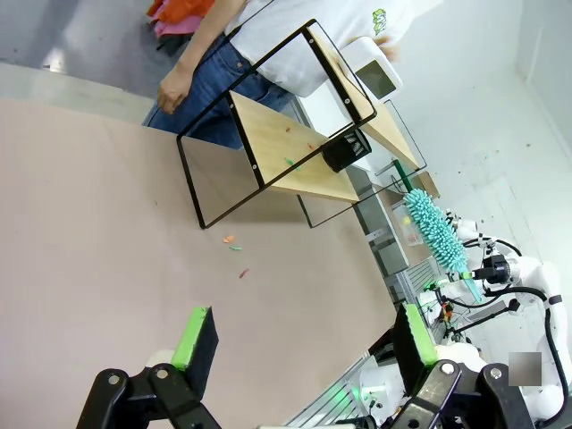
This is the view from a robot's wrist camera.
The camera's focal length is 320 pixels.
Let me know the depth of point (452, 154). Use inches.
Depth: 129.1 in.
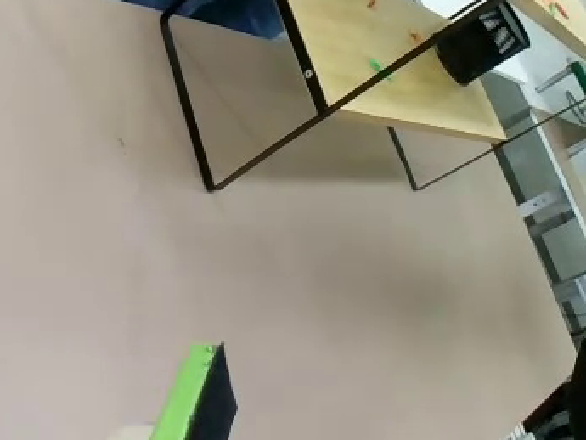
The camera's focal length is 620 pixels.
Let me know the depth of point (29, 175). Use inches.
Depth: 17.8 in.
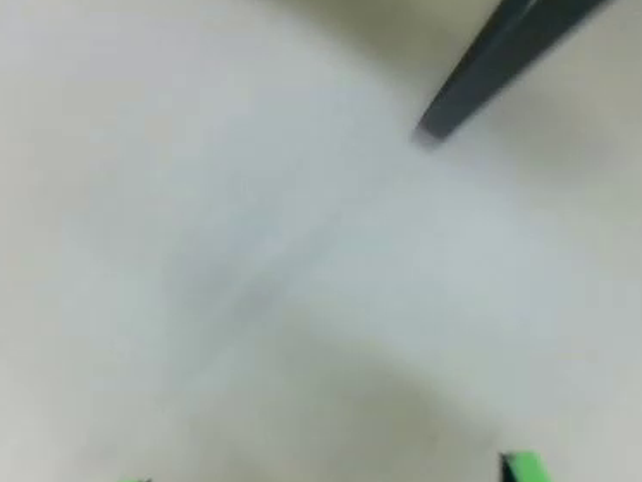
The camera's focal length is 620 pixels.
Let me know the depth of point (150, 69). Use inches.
Depth: 9.7 in.
